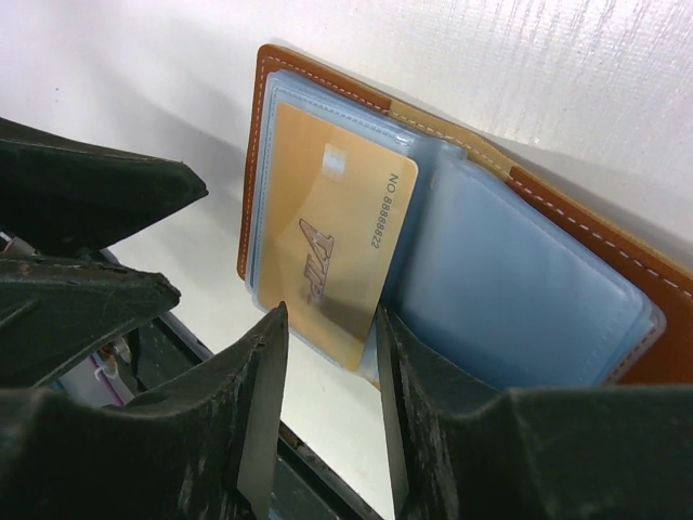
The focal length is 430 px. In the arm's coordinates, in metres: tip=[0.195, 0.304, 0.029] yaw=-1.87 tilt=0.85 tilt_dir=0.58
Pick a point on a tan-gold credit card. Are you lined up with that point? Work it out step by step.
Tan-gold credit card: at (340, 189)
Where the gripper would land if it went straight down: (338, 314)
Error right in the picture ≈ 0.003 m
Error up in the picture ≈ 0.045 m
Picture right, in the arm's axes = (cos(yaw), sin(yaw)) = (cos(-1.87), sin(-1.87)) = (-0.295, -0.956)
Picture up, in the arm's axes = (-sin(yaw), cos(yaw)) = (0.956, -0.295)
Move = error right × picture right + error up × picture up = 0.003 × (-0.295, -0.956) + 0.045 × (0.956, -0.295) = (0.042, -0.016) m
Goal = tip + move = (0.195, 0.304) + (0.042, -0.016) = (0.237, 0.288) m
Length of the move = √(0.042² + (-0.016)²) = 0.045 m
Lined up (within 0.02 m)? 0.045 ≥ 0.02, so no
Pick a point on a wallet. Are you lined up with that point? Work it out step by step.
Wallet: at (525, 287)
Where the gripper would land if it went straight down: (338, 314)
Error right in the picture ≈ 0.063 m
Error up in the picture ≈ 0.030 m
Picture right, in the arm's axes = (cos(yaw), sin(yaw)) = (cos(-1.87), sin(-1.87)) = (-0.295, -0.956)
Picture up, in the arm's axes = (-sin(yaw), cos(yaw)) = (0.956, -0.295)
Move = error right × picture right + error up × picture up = 0.063 × (-0.295, -0.956) + 0.030 × (0.956, -0.295) = (0.010, -0.069) m
Goal = tip + move = (0.195, 0.304) + (0.010, -0.069) = (0.205, 0.235) m
Length of the move = √(0.010² + (-0.069)²) = 0.070 m
Lined up (within 0.02 m)? 0.070 ≥ 0.02, so no
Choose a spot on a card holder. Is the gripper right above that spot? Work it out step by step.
Card holder: at (496, 287)
Where the gripper would land if it went straight down: (338, 314)
Error right in the picture ≈ 0.056 m
Error up in the picture ≈ 0.028 m
Picture right, in the arm's axes = (cos(yaw), sin(yaw)) = (cos(-1.87), sin(-1.87)) = (-0.295, -0.956)
Picture up, in the arm's axes = (-sin(yaw), cos(yaw)) = (0.956, -0.295)
Move = error right × picture right + error up × picture up = 0.056 × (-0.295, -0.956) + 0.028 × (0.956, -0.295) = (0.010, -0.062) m
Goal = tip + move = (0.195, 0.304) + (0.010, -0.062) = (0.205, 0.242) m
Length of the move = √(0.010² + (-0.062)²) = 0.063 m
Lined up (within 0.02 m)? 0.063 ≥ 0.02, so no
